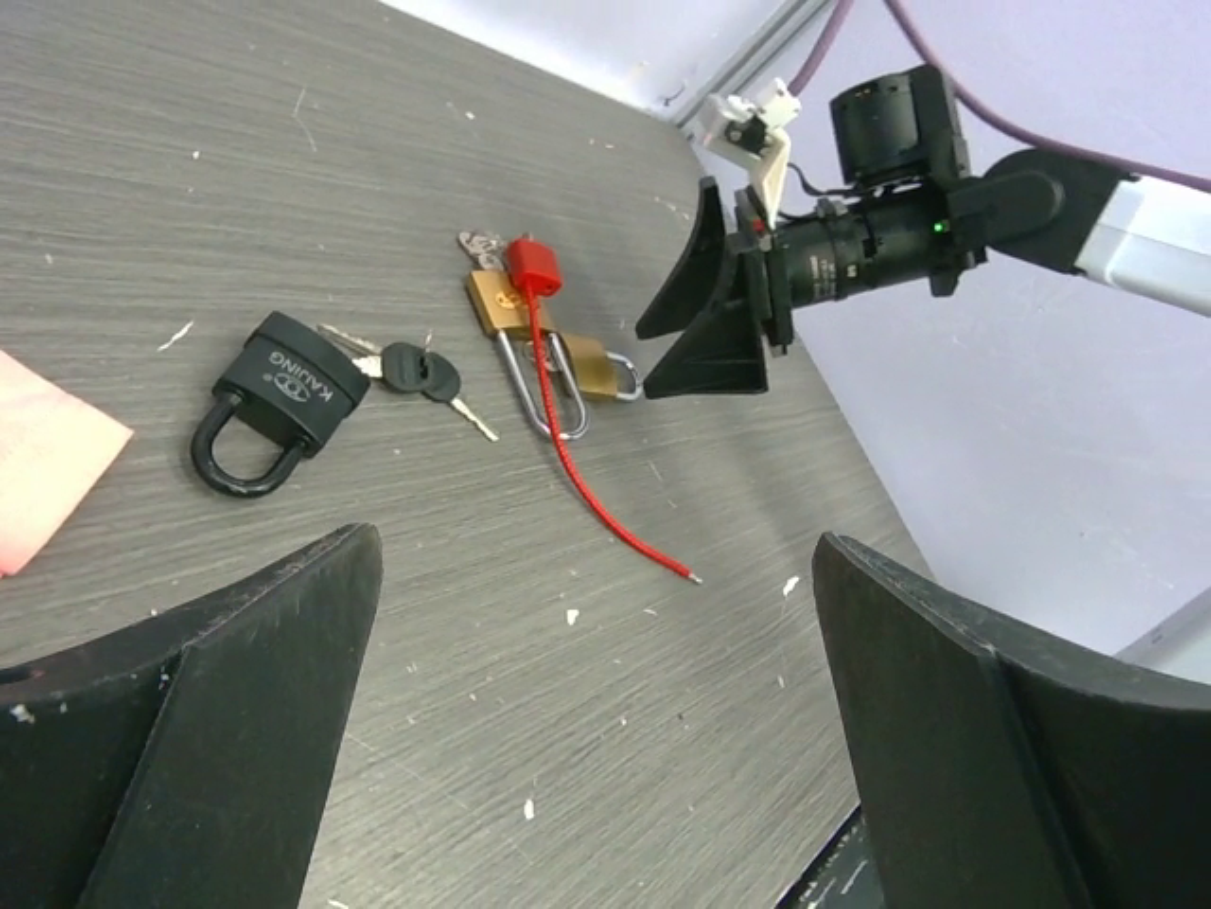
need width of the lock @ <292, 387>
In cm, please. Reply in plain English.
It measures about 5.1 cm.
